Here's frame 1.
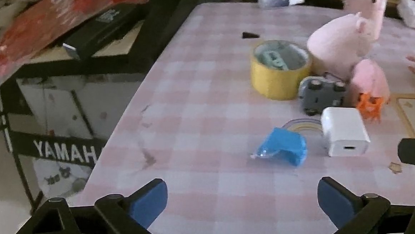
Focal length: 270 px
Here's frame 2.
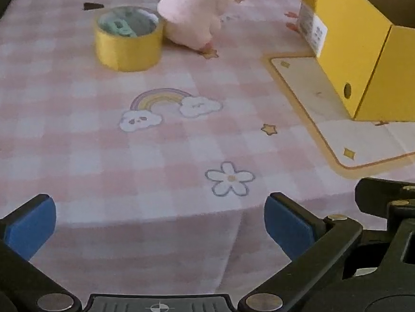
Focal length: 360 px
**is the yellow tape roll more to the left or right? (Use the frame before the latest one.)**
right

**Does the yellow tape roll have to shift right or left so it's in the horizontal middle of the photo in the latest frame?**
right

